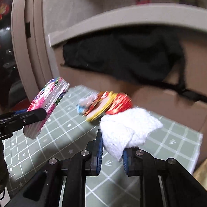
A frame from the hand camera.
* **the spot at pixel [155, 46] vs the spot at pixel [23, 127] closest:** spot at pixel [23, 127]
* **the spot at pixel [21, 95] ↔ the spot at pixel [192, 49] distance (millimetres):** 1386
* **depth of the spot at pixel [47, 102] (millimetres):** 147
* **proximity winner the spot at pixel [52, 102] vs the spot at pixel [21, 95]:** spot at pixel [52, 102]
